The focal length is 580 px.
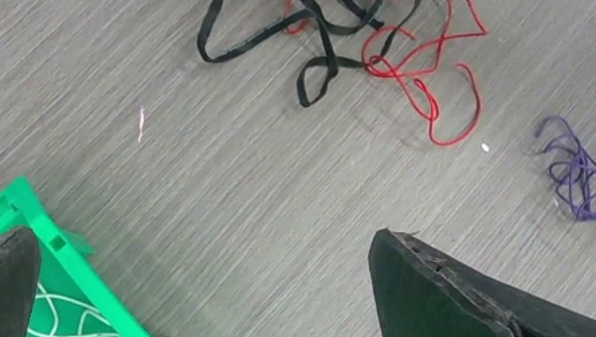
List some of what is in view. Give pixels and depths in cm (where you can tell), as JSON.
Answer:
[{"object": "purple cable", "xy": [595, 175]}, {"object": "green tray", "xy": [98, 282], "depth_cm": 29.2}]

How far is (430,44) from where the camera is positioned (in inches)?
17.09

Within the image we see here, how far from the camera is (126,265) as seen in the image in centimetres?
37.1

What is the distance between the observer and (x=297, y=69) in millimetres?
413

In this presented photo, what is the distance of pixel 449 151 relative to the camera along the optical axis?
1.388ft

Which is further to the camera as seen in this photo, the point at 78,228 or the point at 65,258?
the point at 78,228

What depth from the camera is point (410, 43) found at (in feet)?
1.42

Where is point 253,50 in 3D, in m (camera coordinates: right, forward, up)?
(-0.033, 0.410, 0.083)

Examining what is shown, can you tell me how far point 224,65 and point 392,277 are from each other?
296 millimetres

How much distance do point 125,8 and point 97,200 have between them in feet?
0.45

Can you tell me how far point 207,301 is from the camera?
37.6 cm

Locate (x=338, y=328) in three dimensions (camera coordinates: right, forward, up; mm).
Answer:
(26, 389, -105)

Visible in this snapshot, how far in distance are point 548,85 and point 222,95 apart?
0.24 m

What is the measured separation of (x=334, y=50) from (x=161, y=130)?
0.14 metres

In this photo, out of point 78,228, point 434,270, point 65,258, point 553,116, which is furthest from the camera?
point 553,116

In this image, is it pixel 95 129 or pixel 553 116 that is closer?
pixel 95 129

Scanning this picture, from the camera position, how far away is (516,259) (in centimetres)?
41.9

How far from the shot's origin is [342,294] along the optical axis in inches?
15.48
